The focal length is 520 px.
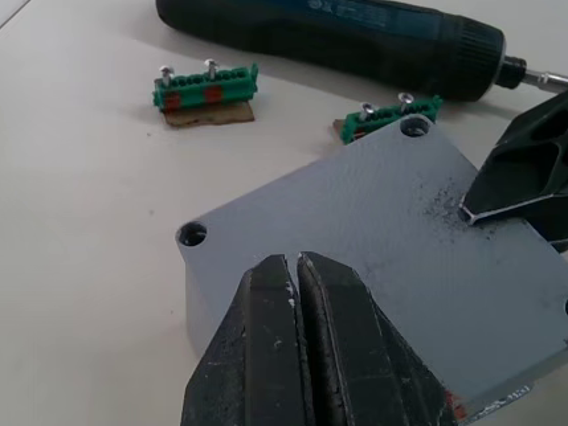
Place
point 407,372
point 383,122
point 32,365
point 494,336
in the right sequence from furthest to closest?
point 383,122
point 32,365
point 494,336
point 407,372

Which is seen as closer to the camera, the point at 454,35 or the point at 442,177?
the point at 442,177

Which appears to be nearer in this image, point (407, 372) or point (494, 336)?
point (407, 372)

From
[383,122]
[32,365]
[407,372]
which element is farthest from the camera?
[383,122]

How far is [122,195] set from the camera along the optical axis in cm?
20.3

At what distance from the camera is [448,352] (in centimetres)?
11.4

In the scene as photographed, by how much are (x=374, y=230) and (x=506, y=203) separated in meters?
0.031

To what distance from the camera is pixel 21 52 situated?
0.241 meters

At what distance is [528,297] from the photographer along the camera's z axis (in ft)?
0.389

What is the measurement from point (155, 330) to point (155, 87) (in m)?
0.109

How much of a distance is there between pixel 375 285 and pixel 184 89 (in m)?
0.137

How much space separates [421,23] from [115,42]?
0.147 metres

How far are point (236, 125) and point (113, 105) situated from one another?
2.21 inches

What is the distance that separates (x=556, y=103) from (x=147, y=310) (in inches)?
5.33

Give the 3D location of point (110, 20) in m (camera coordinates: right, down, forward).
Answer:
(-0.090, -0.100, 0.265)

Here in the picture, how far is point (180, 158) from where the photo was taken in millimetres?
220

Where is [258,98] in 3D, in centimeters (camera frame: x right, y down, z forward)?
(-1.2, -5.4, 24.9)

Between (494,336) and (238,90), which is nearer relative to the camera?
(494,336)

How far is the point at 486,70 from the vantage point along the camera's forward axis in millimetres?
250

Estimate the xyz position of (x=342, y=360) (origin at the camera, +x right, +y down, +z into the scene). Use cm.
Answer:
(0.7, 1.8, 6.5)

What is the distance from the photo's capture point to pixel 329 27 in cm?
24.5

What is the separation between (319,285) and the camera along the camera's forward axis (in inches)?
3.10

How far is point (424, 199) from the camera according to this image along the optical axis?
135 mm
